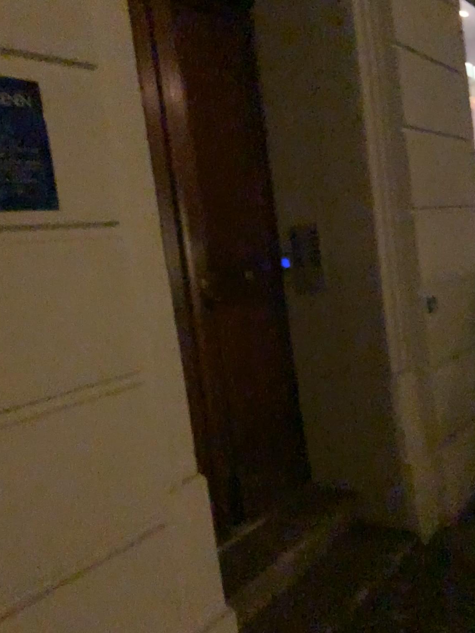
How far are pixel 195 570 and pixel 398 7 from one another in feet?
9.16

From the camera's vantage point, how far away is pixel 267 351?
3294 mm

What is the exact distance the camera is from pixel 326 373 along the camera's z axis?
3.26m

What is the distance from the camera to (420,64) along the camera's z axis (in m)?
3.52

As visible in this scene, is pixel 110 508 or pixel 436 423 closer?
pixel 110 508

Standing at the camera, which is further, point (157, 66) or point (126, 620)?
point (157, 66)

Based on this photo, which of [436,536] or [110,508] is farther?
[436,536]

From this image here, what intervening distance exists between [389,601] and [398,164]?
1959 mm

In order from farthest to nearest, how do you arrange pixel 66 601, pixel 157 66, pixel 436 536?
pixel 436 536 > pixel 157 66 > pixel 66 601

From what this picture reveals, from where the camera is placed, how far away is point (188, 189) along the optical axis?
9.43 feet

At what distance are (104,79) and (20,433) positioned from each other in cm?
89

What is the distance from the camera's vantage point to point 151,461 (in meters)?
1.75

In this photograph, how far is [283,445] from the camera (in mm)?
3346

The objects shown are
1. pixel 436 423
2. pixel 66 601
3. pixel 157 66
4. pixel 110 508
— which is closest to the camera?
pixel 66 601

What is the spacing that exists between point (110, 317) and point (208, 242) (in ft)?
4.55

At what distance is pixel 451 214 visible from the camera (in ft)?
12.3

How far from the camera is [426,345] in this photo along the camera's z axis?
11.1ft

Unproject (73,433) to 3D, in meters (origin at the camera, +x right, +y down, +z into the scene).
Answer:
(-0.37, 0.26, 1.51)

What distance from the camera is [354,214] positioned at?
310 centimetres

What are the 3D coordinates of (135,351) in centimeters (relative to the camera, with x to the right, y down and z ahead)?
(-27, 9, 174)

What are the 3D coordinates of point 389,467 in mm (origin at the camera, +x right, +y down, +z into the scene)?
(708, 705, 3146)

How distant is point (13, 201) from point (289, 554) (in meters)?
1.92

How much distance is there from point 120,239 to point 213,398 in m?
1.36
